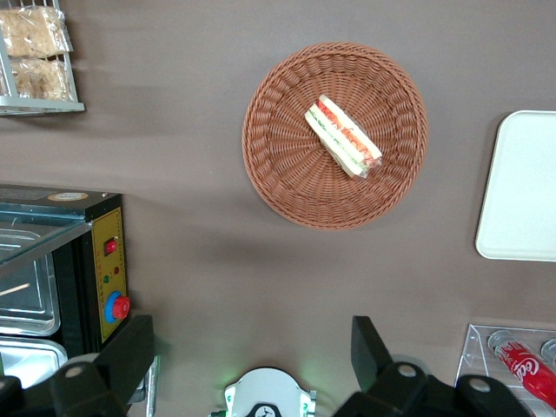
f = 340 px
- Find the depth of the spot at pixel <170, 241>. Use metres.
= 0.656
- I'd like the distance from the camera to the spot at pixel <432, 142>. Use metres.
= 0.582
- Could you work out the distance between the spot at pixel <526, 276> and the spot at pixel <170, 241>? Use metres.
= 0.688
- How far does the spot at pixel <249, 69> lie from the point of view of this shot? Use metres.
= 0.566
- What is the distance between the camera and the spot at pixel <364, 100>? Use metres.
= 0.554
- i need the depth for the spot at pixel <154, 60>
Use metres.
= 0.569
